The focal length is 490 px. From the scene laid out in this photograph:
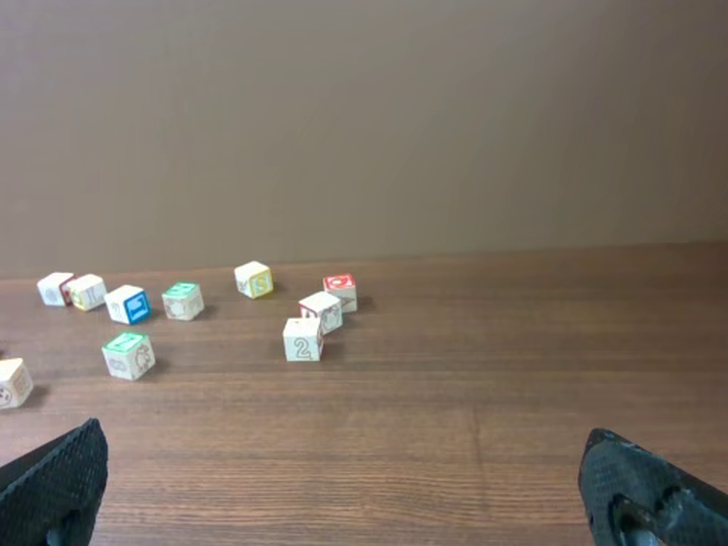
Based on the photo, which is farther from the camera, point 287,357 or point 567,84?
point 567,84

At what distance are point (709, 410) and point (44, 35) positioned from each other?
2.365ft

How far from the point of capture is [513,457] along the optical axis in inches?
12.97

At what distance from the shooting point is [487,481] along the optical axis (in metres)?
0.31

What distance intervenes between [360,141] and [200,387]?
12.85 inches

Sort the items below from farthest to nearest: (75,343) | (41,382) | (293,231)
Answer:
(293,231), (75,343), (41,382)

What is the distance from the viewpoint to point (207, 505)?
1.005ft

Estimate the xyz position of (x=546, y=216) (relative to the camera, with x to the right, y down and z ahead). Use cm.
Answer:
(22.3, -7.0, 61.2)

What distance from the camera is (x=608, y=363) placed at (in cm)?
41.4

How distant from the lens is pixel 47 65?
1.771 ft

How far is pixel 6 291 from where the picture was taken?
0.61 m

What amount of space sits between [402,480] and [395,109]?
0.40 m

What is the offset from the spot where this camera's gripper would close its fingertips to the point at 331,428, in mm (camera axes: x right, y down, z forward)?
(-20, 80, 268)

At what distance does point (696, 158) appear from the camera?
1.899 ft

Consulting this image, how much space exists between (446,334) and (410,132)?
244mm

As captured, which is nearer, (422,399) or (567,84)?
(422,399)

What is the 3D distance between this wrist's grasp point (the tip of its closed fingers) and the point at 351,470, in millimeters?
250

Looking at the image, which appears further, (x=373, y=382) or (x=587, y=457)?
(x=373, y=382)

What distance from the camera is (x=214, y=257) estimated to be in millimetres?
641

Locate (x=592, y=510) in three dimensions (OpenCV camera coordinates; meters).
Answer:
(0.042, 0.044, 0.093)

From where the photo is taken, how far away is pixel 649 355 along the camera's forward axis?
1.378ft

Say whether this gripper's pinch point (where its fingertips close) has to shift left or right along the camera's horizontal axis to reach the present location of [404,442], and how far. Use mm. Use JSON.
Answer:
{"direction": "right", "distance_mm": 32}

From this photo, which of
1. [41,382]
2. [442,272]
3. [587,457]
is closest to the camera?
[587,457]

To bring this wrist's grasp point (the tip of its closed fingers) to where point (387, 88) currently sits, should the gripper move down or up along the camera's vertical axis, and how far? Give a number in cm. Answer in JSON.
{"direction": "up", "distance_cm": 24.0}

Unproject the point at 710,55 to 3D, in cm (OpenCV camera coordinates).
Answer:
(36.8, -23.2, 53.3)

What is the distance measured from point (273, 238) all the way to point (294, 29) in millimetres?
246

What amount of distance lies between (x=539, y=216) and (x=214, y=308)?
1.319ft
